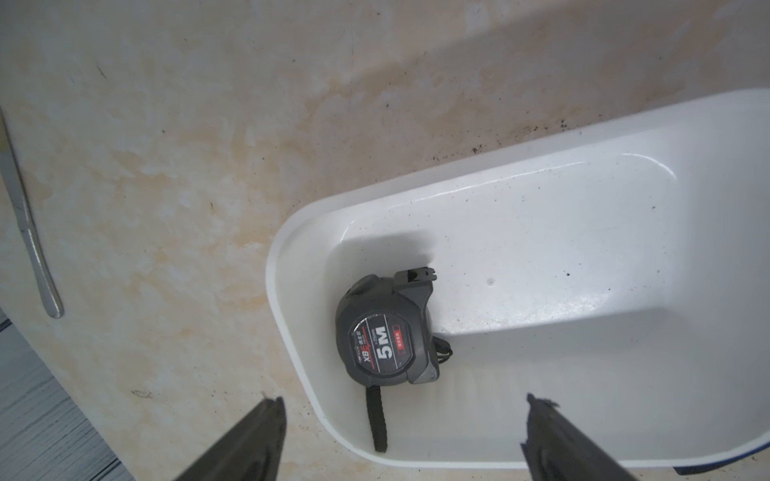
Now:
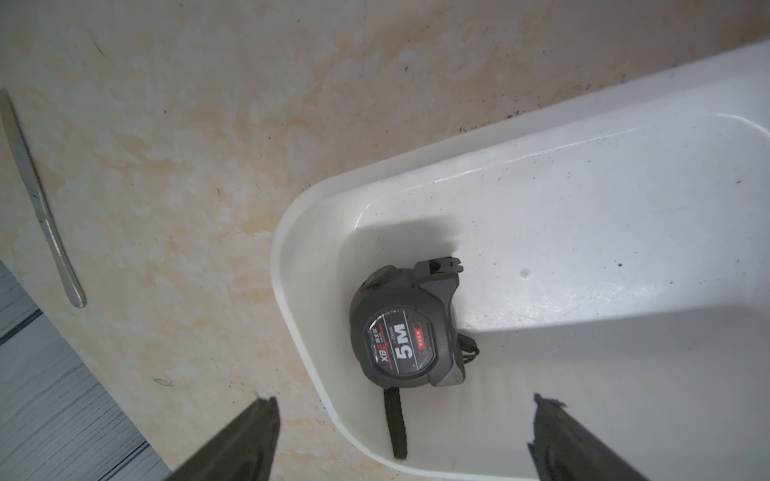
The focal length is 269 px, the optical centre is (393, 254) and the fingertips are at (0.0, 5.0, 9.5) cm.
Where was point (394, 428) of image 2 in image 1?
[375, 424]
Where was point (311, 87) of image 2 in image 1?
[303, 116]
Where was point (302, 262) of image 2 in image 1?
[293, 271]
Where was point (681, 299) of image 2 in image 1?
[618, 303]
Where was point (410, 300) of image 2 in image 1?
[390, 305]
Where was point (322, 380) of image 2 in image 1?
[310, 379]
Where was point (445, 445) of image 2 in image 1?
[424, 438]
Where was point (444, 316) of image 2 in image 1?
[420, 319]
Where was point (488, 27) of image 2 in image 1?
[455, 77]
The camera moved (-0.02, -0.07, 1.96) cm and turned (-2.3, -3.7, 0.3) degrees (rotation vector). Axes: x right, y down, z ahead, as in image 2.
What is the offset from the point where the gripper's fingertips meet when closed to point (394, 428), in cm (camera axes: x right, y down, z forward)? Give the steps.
Same point in image 1: (375, 424)
Lens distortion: small
Without the rotation = (375, 424) rotated by (2.3, 3.7, -0.3) degrees = (393, 409)
Disparity in y = 409 - 428 = -19 px
Pixels from centre = 409 - 254 = 155 px
Depth = (focal length · move down - pixels from centre · move ahead) / disparity = (269 · (-0.07) - 155 · 1.96) / (-19) = (-18.83 - 303.8) / (-19) = -322.63 / (-19) = 17.0 cm
Right of the camera ≈ 0.0 cm
Down from the camera ≈ 10.2 cm
From the fingertips = (right, down, depth) - fingertips = (0.0, 10.2, 17.0) - (0.0, 5.0, 9.5) = (0.0, 5.2, 7.5) cm
Would closing now pinch that exact spot? no
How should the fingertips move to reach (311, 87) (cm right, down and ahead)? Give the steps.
Same point in image 1: (303, 116)
Lens distortion: small
Without the rotation = (303, 116) rotated by (2.3, 3.7, -0.3) degrees = (319, 105)
Disparity in y = 105 - 87 = 18 px
Pixels from centre = 105 - 254 = -149 px
Depth = (focal length · move down - pixels from centre · move ahead) / disparity = (269 · (-0.07) - (-149) · 1.96) / 18 = (-18.83 - (-292.04)) / 18 = 273.21 / 18 = 15.2 cm
Right of the camera ≈ -4.7 cm
Down from the camera ≈ -8.9 cm
From the fingertips = (right, down, depth) - fingertips = (-4.7, -8.9, 15.2) - (0.0, 5.0, 9.5) = (-4.7, -13.9, 5.7) cm
Would closing now pinch that exact spot? no
